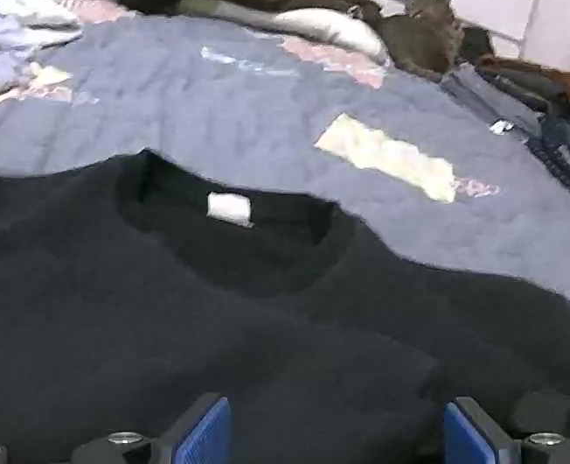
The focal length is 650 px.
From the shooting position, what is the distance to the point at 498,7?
180.5 centimetres

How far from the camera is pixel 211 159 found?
65.4 cm

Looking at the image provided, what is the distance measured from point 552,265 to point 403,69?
0.924 m

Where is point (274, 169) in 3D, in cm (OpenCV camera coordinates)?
(-1.1, -6.5, 68.0)

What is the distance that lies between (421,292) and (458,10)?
5.066ft

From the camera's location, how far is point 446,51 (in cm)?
154.7

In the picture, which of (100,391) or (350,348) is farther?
(350,348)

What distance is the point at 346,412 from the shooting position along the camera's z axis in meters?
0.297

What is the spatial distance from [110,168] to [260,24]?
99.4cm

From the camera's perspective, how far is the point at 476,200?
2.642ft

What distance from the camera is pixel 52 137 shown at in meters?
0.585

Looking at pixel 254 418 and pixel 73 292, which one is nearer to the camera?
pixel 254 418

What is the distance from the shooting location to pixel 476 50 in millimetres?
1728

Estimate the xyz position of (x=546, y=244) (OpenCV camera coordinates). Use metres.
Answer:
(0.303, 0.014, 0.718)

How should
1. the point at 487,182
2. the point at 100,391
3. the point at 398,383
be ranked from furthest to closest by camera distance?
the point at 487,182, the point at 398,383, the point at 100,391

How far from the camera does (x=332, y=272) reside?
461 millimetres

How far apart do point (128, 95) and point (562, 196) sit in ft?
2.109

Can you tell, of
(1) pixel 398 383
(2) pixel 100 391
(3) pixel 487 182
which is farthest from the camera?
(3) pixel 487 182

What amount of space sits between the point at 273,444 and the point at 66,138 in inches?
16.45

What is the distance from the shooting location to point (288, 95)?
961mm

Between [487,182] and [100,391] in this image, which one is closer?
[100,391]

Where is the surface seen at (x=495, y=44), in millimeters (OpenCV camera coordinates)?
(623, -568, 1838)

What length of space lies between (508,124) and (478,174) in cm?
36.7
